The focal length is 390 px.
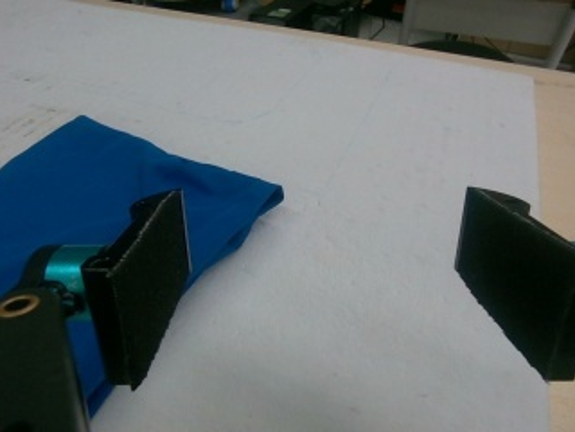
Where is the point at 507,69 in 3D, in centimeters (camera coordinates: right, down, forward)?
(22.7, -15.1, 40.3)

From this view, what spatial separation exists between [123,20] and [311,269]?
44.9cm

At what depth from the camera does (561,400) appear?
153mm

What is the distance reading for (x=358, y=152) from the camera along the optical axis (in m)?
0.273

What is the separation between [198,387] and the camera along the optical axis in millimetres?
152

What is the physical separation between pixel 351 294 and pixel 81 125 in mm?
219

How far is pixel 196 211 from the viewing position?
0.692 feet

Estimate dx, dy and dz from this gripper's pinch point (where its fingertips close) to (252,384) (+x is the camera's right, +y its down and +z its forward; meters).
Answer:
(-0.021, 0.058, 0.041)

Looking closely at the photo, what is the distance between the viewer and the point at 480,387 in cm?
15.3

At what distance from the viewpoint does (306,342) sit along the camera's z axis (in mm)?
167

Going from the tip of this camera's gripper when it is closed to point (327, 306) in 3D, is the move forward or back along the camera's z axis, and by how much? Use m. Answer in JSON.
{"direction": "forward", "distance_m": 0.067}

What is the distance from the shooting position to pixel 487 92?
34.2cm

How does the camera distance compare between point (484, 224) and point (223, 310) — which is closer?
point (484, 224)

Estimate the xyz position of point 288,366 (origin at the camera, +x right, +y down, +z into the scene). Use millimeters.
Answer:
(0, 61, 159)

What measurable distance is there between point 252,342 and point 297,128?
17.6 cm

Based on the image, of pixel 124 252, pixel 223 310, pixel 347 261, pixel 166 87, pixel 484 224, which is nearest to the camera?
pixel 124 252

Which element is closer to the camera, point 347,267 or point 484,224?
point 484,224

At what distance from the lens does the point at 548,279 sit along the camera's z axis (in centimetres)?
7.7

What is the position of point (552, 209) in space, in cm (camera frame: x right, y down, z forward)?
(16.9, -0.4, 24.9)

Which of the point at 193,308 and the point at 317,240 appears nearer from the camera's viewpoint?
the point at 193,308

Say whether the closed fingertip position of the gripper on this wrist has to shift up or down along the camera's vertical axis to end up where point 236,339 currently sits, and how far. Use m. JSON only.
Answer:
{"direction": "down", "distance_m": 0.045}

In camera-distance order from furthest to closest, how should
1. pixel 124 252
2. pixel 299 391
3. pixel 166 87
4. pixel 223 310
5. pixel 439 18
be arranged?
pixel 439 18
pixel 166 87
pixel 223 310
pixel 299 391
pixel 124 252

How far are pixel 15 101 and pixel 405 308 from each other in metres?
0.347

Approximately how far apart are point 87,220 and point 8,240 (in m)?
0.039

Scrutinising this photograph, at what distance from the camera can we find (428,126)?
298 mm

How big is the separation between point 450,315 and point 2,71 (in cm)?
44.3

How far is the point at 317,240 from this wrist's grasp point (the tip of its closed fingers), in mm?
99
